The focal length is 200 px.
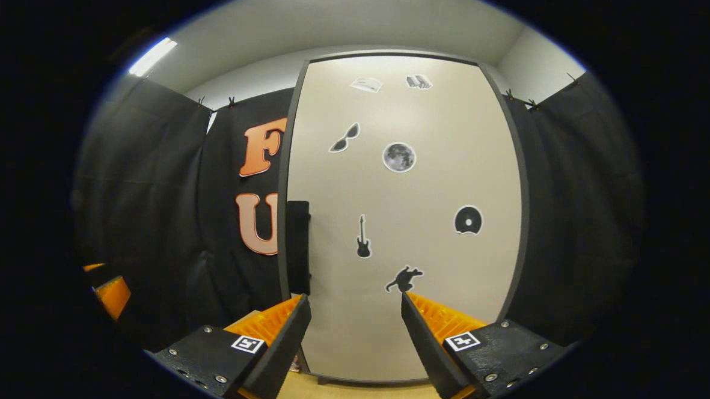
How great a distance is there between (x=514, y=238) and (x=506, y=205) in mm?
56

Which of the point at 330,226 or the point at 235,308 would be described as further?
the point at 235,308

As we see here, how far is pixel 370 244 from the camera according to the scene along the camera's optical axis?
0.24m

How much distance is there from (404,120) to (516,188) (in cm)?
20.0

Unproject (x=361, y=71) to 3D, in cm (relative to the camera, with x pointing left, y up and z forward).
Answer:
(-1.1, 26.1, 27.3)

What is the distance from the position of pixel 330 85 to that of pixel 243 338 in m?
0.37

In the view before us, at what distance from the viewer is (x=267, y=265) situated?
0.73 m

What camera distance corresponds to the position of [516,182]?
0.21 meters

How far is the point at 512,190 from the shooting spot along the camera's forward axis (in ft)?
0.69

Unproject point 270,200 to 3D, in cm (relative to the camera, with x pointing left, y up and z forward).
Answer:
(32.9, -0.1, 70.6)

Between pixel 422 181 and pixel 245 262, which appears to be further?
pixel 245 262

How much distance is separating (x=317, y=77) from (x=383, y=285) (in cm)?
40.6

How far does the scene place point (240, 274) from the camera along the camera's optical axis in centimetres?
69.5

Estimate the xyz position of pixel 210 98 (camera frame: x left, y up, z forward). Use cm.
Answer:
(118.2, 96.8, 104.0)

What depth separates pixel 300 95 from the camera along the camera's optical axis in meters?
0.29

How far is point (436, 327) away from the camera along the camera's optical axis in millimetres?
79

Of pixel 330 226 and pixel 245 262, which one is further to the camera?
pixel 245 262

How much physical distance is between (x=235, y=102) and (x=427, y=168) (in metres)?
1.10

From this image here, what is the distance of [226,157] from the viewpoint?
0.74 meters

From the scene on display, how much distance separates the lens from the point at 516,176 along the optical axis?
20.8cm

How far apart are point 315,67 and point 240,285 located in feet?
3.12
